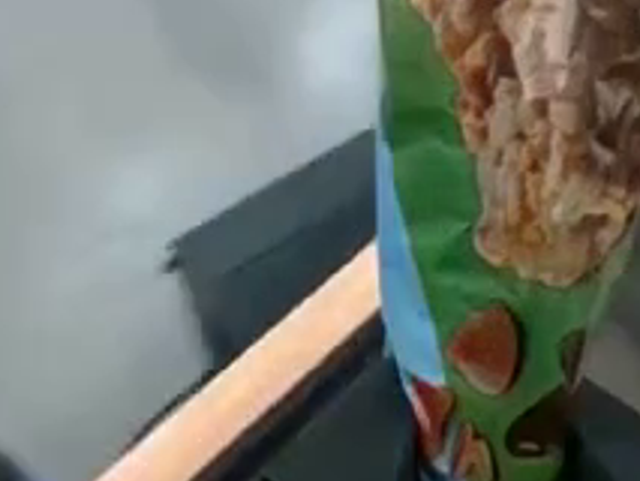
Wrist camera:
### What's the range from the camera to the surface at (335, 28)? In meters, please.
1.6 m.

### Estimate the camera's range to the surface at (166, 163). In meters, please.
1.5 m.

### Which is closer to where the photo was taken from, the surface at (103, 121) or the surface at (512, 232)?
The surface at (512, 232).

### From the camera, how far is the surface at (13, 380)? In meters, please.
1.3 m.

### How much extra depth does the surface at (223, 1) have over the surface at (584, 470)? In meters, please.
1.5 m.

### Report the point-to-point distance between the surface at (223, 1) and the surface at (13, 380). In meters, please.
0.7 m.

